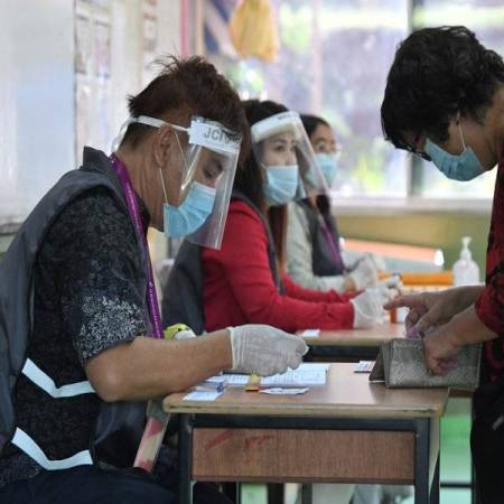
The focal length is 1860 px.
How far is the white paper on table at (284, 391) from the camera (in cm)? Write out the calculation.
Edge pixels: (259, 390), (307, 391)
Actual size ≈ 10.6 cm
Size in pixels = sqrt((307 - 259)^2 + (391 - 390)^2) = 48 px
Depth = focal length * actual size / size in pixels = 1860 * 10.6 / 48 = 410.8 cm
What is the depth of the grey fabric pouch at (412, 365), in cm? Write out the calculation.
Edge pixels: (375, 361), (480, 366)
Actual size ≈ 23.6 cm
Size in pixels = sqrt((480 - 375)^2 + (366 - 361)^2) = 105 px
Depth = focal length * actual size / size in pixels = 1860 * 23.6 / 105 = 418.1 cm
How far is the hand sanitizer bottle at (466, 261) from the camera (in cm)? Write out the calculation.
Edge pixels: (463, 236), (467, 285)
Actual size ≈ 17.7 cm
Size in pixels = sqrt((467 - 463)^2 + (285 - 236)^2) = 49 px
Depth = focal length * actual size / size in pixels = 1860 * 17.7 / 49 = 671.9 cm
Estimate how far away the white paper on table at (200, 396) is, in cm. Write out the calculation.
Edge pixels: (184, 395), (220, 395)
Actual size ≈ 7.7 cm
Size in pixels = 220 - 184 = 36 px
Depth = focal length * actual size / size in pixels = 1860 * 7.7 / 36 = 397.8 cm
